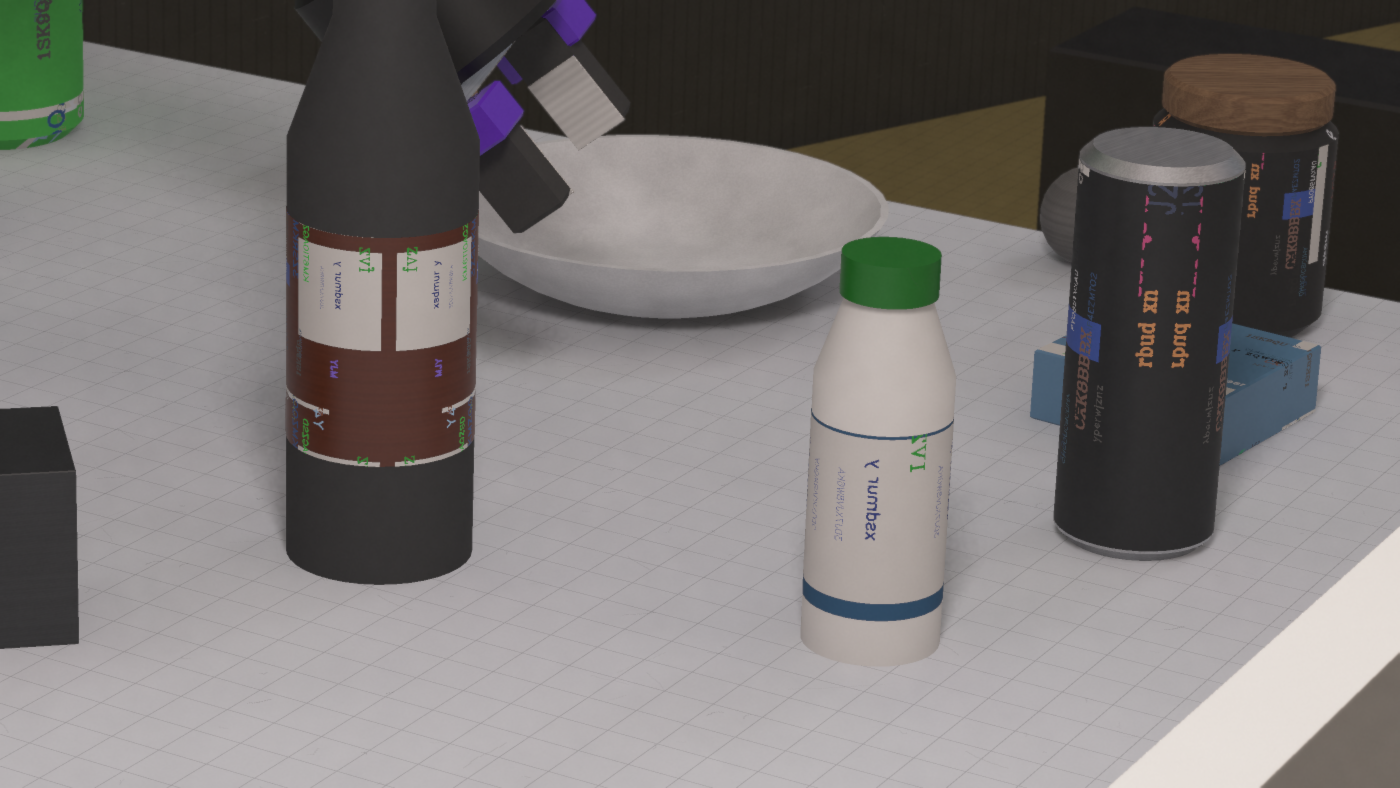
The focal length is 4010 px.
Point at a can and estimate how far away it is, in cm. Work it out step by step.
Position in the image: (1148, 342)
Edge pixels: (1129, 559), (1165, 128)
Apparent size = √((1165 − 1129)² + (559 − 128)²) = 433 px
Actual size ≈ 14.0 cm
Distance from the camera = focal length × actual size / apparent size = 4010 × 14.0 / 433 = 129.7 cm
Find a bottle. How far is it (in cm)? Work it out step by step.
Position in the image: (879, 462)
Edge pixels: (868, 665), (892, 237)
Apparent size = √((892 − 868)² + (665 − 237)²) = 429 px
Actual size ≈ 13.1 cm
Distance from the camera = focal length × actual size / apparent size = 4010 × 13.1 / 429 = 122.4 cm
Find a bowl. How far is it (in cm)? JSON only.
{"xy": [684, 226], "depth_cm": 160.4}
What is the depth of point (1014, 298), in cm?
155.6
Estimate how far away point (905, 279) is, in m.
1.185
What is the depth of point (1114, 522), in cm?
130.1
